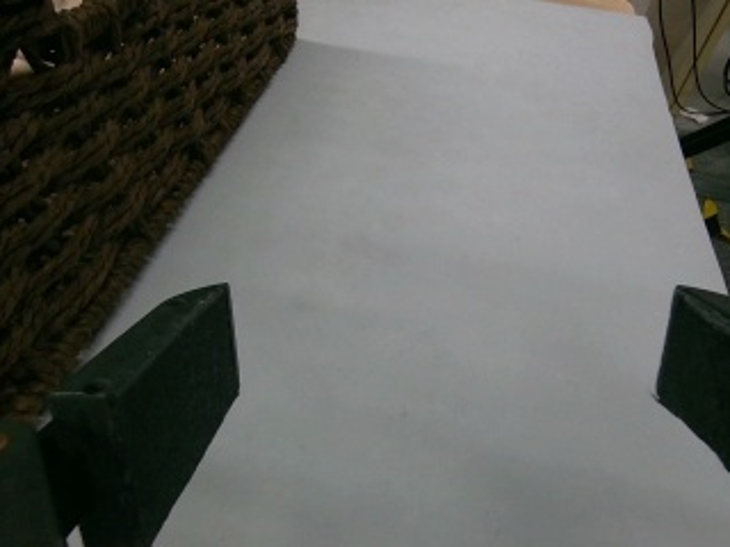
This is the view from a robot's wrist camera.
the point at (297, 395) depth (from camera) (mm) = 163
the point at (80, 279) z distance from camera (mm) = 170
camera depth of the point at (39, 233) (mm) = 152
Euclidean the point at (101, 295)–the point at (297, 395) (mm) = 78
the point at (680, 26) distance from lens (mm) = 1247
estimated 3D distance, the point at (39, 233) to the point at (238, 276) (mm) = 65
estimated depth of the point at (238, 276) (mm) = 196
